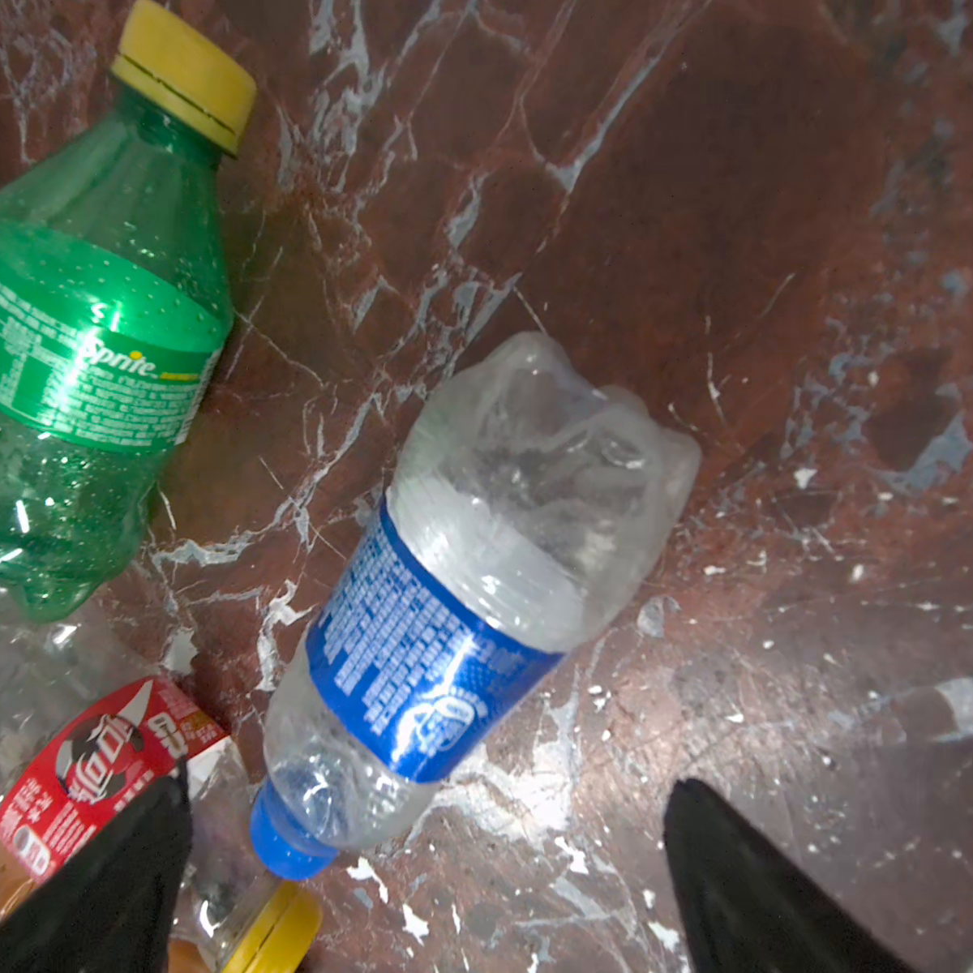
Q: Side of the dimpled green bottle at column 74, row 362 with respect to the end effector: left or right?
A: left
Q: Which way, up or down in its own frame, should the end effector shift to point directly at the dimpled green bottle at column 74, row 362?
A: up
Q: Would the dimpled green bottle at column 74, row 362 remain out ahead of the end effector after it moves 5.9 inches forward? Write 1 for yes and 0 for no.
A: 0
